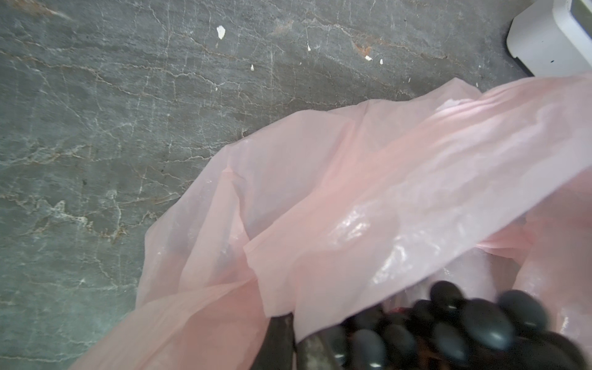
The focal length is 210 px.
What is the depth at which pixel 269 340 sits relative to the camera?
6.9 cm

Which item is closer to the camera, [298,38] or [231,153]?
[231,153]

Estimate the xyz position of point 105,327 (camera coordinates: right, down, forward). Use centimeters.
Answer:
(-10.7, 7.9, 11.6)

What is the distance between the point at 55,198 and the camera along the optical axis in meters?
0.119

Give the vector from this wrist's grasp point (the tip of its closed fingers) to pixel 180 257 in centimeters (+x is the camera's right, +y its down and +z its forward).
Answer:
(-7.0, -0.4, 3.2)

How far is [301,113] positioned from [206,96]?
70mm

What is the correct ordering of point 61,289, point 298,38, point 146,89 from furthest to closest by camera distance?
point 298,38 > point 146,89 > point 61,289

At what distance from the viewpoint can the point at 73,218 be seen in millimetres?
120

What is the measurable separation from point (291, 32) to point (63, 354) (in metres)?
0.245

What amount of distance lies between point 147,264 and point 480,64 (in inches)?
14.31

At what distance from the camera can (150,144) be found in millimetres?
136

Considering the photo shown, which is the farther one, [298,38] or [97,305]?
[298,38]

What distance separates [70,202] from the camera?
120 millimetres

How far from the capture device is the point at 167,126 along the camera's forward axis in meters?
0.140

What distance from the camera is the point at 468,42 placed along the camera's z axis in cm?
23.7

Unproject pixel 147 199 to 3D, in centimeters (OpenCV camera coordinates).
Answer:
(-9.4, 1.4, 13.1)

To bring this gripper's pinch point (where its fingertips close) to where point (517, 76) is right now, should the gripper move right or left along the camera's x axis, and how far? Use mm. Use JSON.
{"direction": "right", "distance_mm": 272}

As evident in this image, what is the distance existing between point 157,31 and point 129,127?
0.228 feet

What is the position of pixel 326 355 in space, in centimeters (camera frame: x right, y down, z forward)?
(0.9, 5.2, 6.4)

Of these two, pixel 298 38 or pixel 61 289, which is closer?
pixel 61 289

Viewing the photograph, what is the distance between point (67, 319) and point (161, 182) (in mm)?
81

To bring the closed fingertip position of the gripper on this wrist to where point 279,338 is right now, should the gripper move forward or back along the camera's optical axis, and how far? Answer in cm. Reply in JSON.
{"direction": "back", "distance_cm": 2.5}

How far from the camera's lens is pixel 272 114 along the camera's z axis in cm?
16.1

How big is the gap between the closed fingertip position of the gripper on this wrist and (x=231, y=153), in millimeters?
96

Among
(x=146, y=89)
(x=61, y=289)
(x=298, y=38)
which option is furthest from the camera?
(x=298, y=38)

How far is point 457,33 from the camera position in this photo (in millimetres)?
235

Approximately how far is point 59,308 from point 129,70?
137mm
